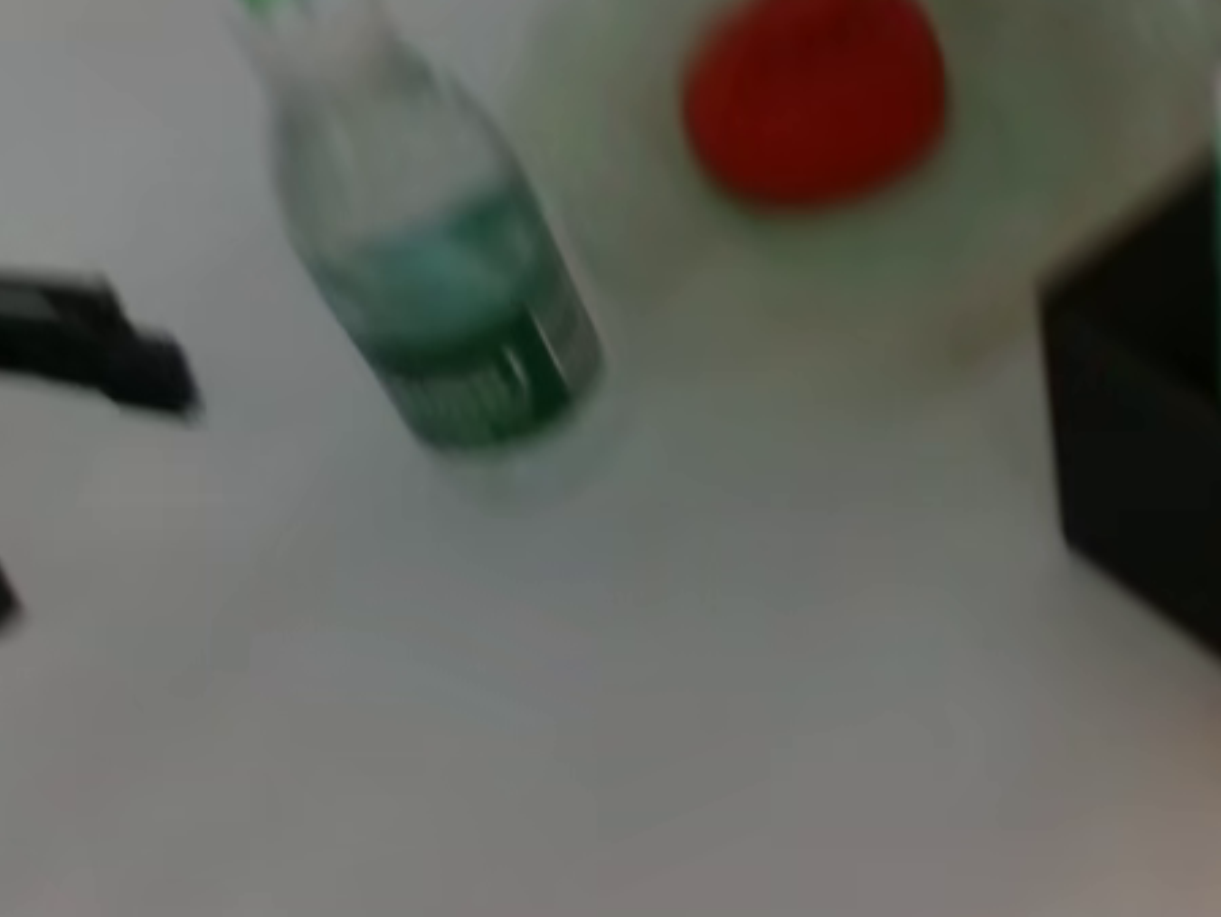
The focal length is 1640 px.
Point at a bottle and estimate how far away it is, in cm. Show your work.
Pixel: (419, 229)
Opposite edges: (302, 255), (502, 140)
Size in pixels = √((502 − 302)² + (255 − 140)²) = 231 px
Real size ≈ 5.6 cm
Depth = focal length × real size ÷ size in pixels = 1640 × 5.6 ÷ 231 = 39.8 cm
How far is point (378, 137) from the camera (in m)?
0.39
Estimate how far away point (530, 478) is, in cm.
46.3
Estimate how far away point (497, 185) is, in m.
0.41
